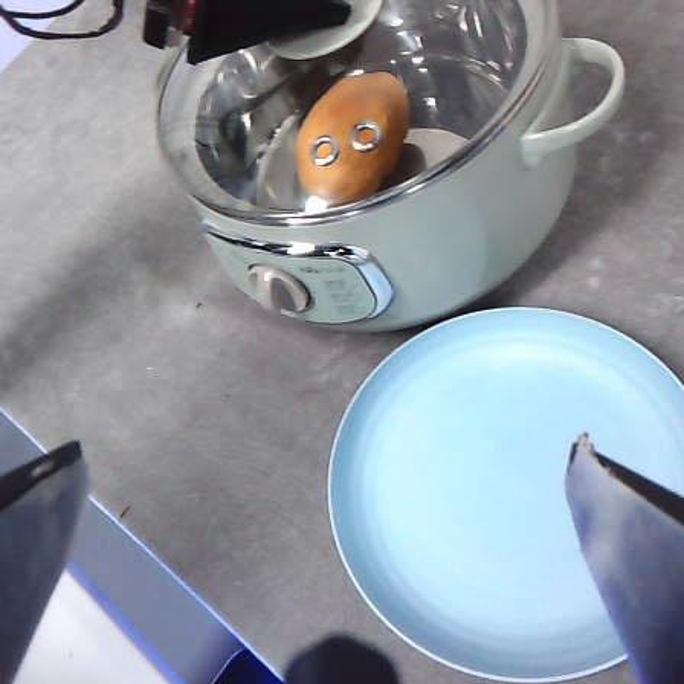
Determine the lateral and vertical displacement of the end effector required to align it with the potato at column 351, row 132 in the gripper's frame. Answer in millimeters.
14 mm right; 32 mm up.
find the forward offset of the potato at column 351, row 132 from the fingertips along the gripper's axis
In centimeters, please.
31.7 cm.
